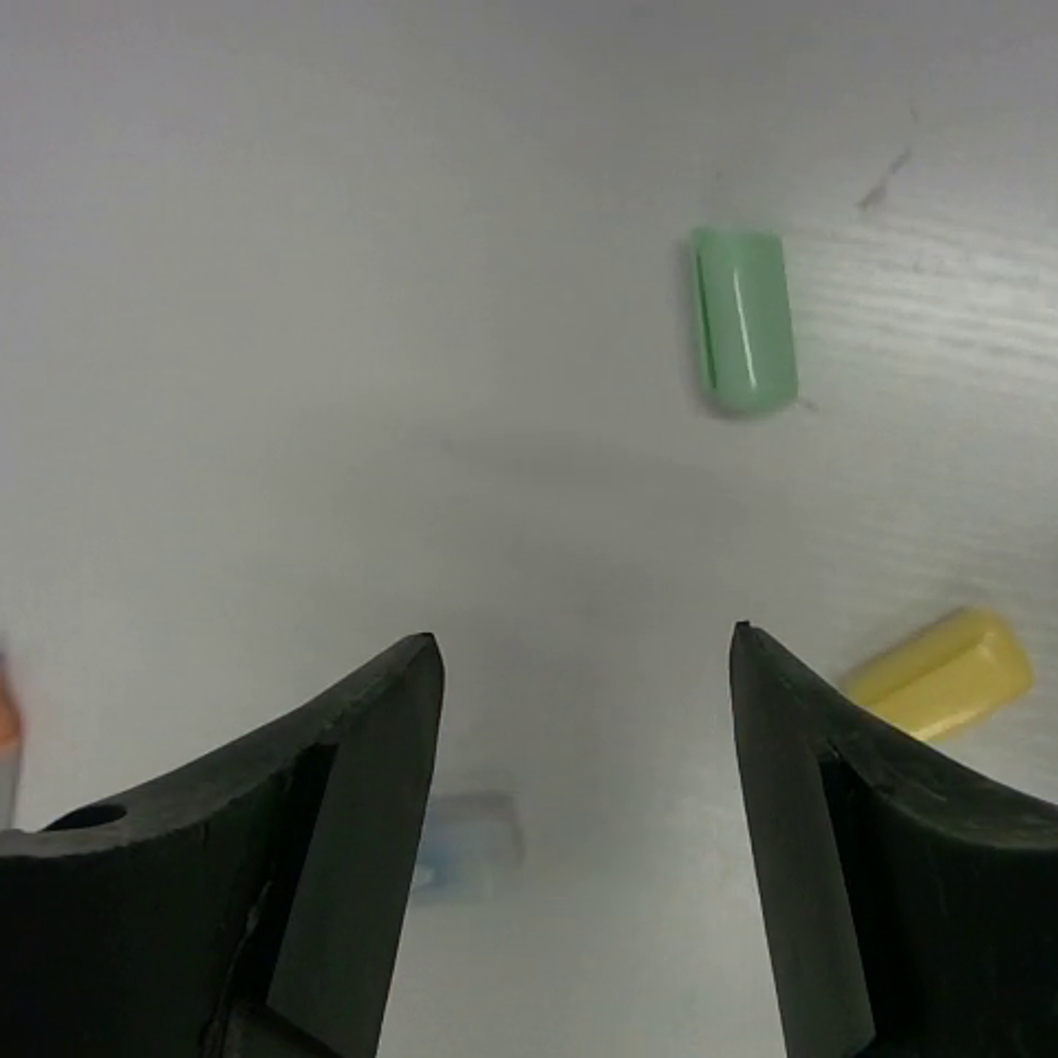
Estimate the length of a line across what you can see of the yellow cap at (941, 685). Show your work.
Real size ≈ 2.5 cm
Edge pixels: (912, 632), (963, 725)
Size in pixels = √((963 - 912)² + (725 - 632)²) = 106 px
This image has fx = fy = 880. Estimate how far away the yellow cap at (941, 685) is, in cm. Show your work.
Distance = focal length × real size / size in pixels = 880 × 2.5 / 106 = 20.8 cm
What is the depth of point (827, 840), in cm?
8.3
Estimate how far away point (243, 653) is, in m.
0.251
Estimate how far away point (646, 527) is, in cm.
22.3
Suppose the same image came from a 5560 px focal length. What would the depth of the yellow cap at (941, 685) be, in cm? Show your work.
Distance = focal length × real size / size in pixels = 5560 × 2.5 / 106 = 131.1 cm
